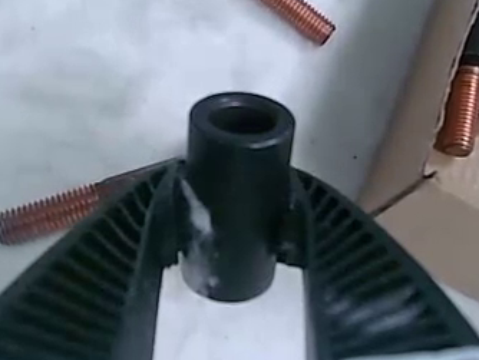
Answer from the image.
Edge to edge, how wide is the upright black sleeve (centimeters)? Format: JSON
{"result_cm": 2.1}
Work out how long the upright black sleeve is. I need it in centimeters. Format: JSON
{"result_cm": 4.2}
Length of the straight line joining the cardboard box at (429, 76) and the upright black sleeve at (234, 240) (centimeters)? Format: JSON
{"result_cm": 9.6}
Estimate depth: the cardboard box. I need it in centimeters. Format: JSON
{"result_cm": 19.4}
